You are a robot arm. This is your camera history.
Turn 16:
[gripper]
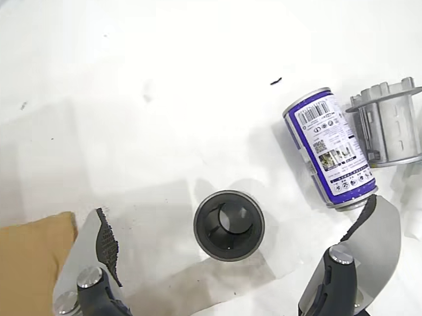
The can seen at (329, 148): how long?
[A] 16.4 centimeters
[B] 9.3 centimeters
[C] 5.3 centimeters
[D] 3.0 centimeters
B

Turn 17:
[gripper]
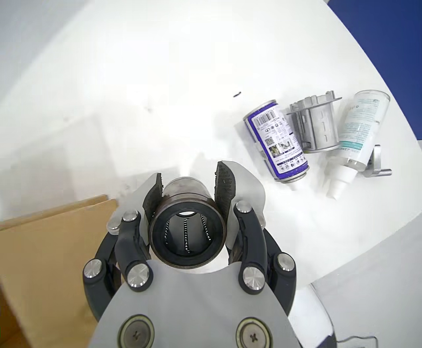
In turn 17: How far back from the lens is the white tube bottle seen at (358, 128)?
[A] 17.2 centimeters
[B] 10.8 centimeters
A

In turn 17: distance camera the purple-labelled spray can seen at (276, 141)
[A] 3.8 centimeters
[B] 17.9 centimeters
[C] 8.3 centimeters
B

